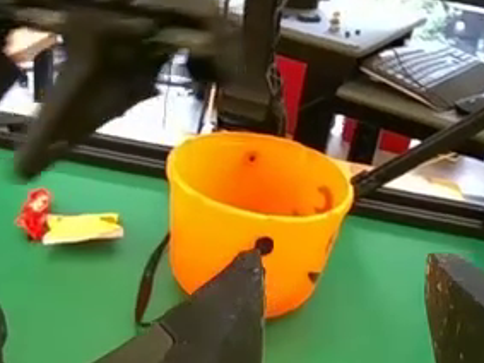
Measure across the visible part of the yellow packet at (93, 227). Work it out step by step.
True size ~ 7.5 cm
Edges: (48, 230), (121, 226)
Apparent size = sqrt((121 - 48)**2 + (230 - 226)**2) = 73 px
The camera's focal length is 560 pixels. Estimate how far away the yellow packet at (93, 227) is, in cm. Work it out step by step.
Depth = focal length * true size / apparent size = 560 * 7.5 / 73 = 57.5 cm
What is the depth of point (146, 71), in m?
0.261
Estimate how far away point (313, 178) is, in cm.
60.3
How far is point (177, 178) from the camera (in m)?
0.495
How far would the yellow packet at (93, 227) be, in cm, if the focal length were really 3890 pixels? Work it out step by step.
Depth = focal length * true size / apparent size = 3890 * 7.5 / 73 = 399.7 cm
